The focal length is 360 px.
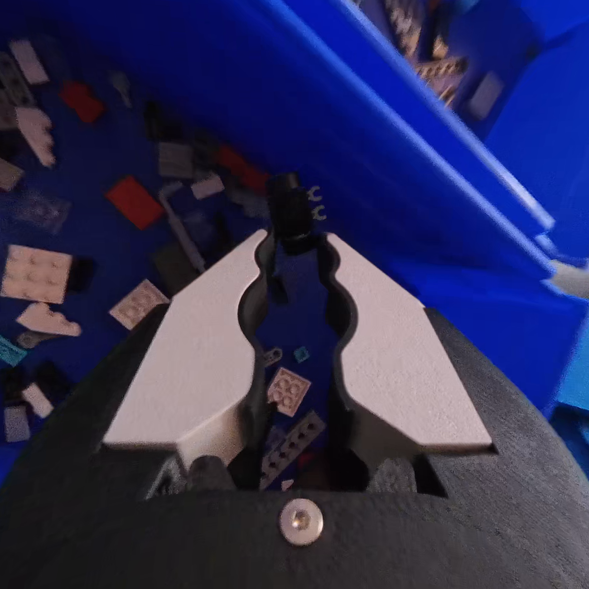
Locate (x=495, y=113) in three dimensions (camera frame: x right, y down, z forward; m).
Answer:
(0.147, -0.133, 0.255)

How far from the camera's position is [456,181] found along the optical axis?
129 mm

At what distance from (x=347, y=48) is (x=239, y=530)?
0.13 metres

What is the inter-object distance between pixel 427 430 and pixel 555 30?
33.2 centimetres

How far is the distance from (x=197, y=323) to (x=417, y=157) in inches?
3.70

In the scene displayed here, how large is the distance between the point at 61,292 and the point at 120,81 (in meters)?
0.10

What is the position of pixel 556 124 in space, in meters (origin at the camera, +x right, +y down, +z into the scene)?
(0.160, -0.105, 0.213)

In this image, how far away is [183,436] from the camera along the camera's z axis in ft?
0.22

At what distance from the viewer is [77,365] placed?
187mm

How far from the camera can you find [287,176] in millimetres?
144

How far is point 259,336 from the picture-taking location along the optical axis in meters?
0.22

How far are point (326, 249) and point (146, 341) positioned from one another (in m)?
0.07

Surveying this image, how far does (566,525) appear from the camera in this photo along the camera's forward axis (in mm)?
56

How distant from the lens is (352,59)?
0.12 m

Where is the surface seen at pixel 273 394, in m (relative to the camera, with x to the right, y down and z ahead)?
(-0.013, 0.058, 0.223)

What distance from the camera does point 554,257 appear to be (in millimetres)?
167

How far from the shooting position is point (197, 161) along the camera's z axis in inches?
7.32
